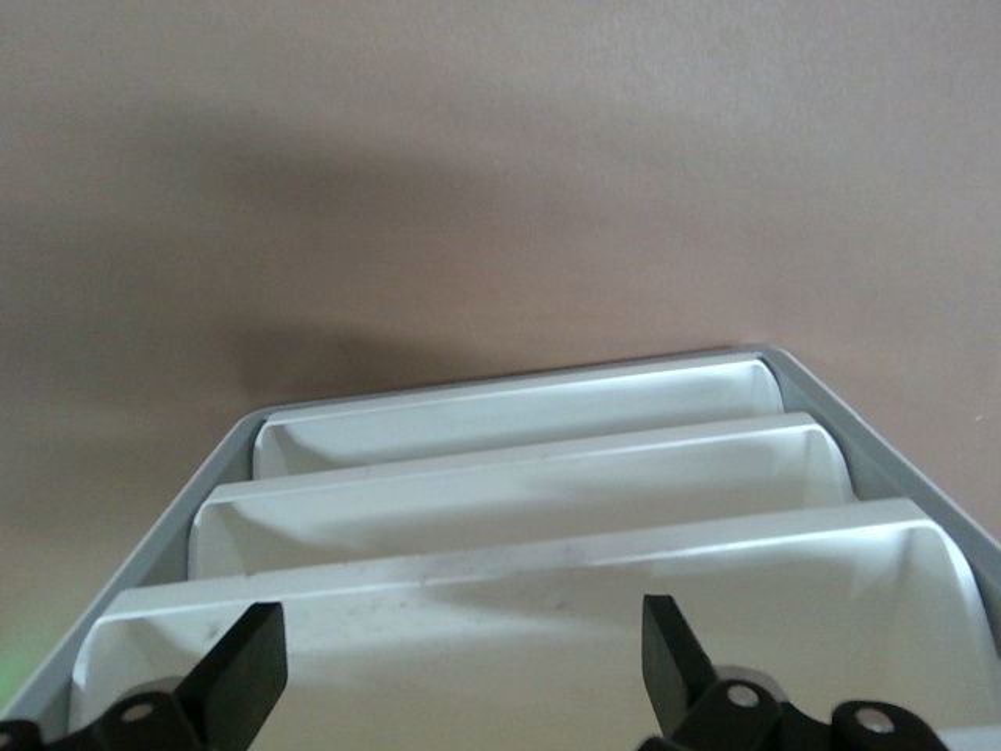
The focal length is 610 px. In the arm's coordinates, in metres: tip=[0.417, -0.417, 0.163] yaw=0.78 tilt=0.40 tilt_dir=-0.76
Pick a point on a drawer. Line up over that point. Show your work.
Drawer: at (516, 589)
Spot straight below the gripper: (468, 577)
Gap right in the image ≈ 0.014 m
Gap up in the image ≈ -0.004 m
Image right, in the arm's axes = (cos(yaw), sin(yaw)) = (cos(0.78), sin(0.78)) = (0.711, 0.703)
Image up, in the arm's axes = (-sin(yaw), cos(yaw)) = (-0.703, 0.711)
Move = gap right * image right + gap up * image up = 0.014 * (0.711, 0.703) + (-0.004) * (-0.703, 0.711) = (0.013, 0.007) m
Target = tip + move = (0.417, -0.417) + (0.013, 0.007) = (0.430, -0.410) m
Distance to move = sqrt(0.013^2 + 0.007^2) = 0.015 m
Lined up to begin with (within 0.02 m)? 0.015 < 0.02, so yes
